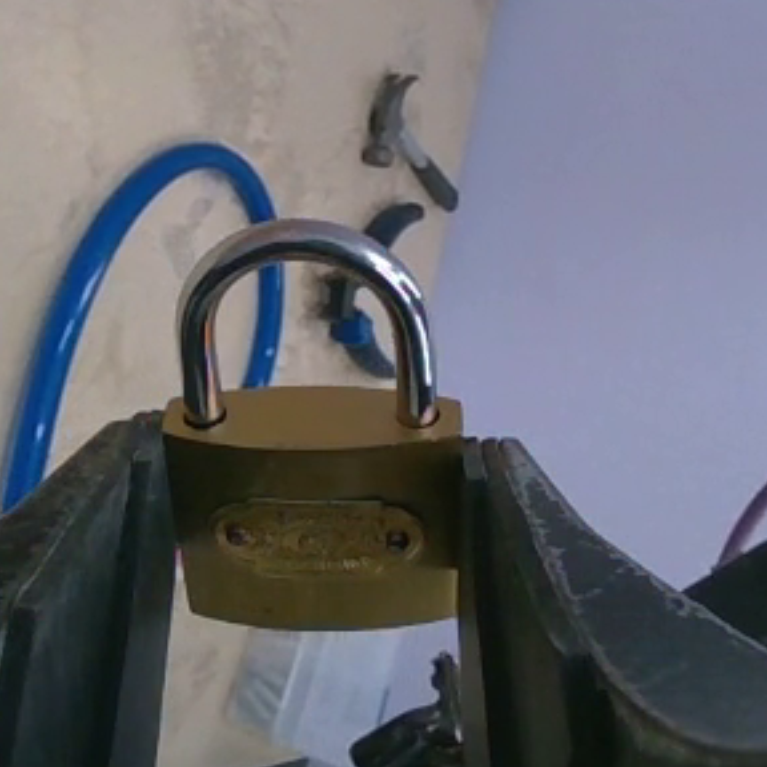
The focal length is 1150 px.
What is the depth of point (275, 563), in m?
0.134
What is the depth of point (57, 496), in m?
0.112
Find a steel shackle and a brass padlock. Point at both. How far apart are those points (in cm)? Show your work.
Steel shackle: at (291, 238), depth ≈ 12.8 cm
Brass padlock: at (312, 470), depth ≈ 13.0 cm
Offset across the image ≈ 2.6 cm
Depth offset = 13.0 - 12.8 = 0.2 cm
Distance = sqrt(offset across the image^2 + depth offset^2) = sqrt(2.6^2 + 0.2^2) = 2.6 cm
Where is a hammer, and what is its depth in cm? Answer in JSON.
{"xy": [392, 145], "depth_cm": 71.1}
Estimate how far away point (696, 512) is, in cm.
78.5
